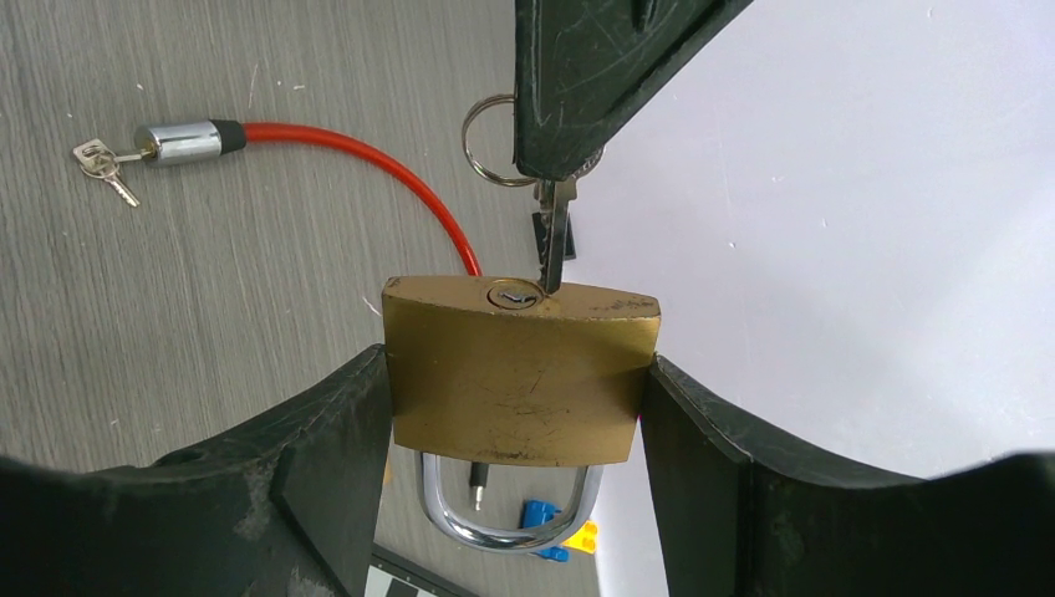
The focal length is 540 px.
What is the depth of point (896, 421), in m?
0.59
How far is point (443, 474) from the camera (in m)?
0.52
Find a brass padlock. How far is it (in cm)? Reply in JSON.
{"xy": [518, 363], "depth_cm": 12.9}
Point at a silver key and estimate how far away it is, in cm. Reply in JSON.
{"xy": [100, 164], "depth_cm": 30.8}
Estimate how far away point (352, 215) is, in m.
0.46
